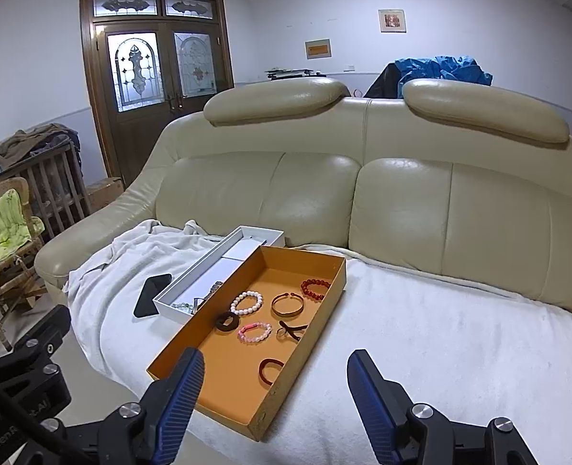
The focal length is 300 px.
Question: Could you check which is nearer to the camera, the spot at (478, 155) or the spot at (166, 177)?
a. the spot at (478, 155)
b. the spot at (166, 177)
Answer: a. the spot at (478, 155)

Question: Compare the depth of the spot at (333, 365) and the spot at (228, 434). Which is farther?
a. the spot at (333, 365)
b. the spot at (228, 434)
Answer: a. the spot at (333, 365)

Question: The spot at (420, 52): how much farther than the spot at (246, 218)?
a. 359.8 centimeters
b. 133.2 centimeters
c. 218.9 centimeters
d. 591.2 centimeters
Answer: c. 218.9 centimeters

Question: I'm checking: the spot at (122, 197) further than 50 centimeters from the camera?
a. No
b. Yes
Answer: b. Yes

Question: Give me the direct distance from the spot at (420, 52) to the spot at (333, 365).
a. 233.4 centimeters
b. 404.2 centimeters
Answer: b. 404.2 centimeters

